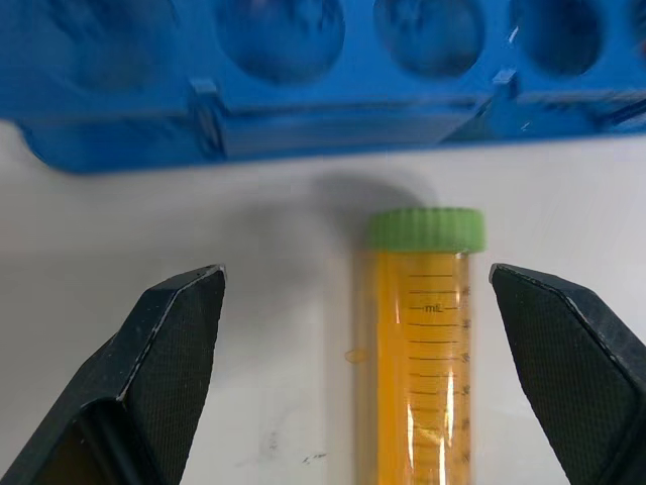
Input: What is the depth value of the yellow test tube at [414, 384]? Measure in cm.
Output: About 11.9 centimeters.
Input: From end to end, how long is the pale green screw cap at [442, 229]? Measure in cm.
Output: close to 3.5 centimeters
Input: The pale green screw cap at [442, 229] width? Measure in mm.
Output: 12 millimeters
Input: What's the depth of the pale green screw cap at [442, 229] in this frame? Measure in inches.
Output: I'd estimate 4.5 inches.
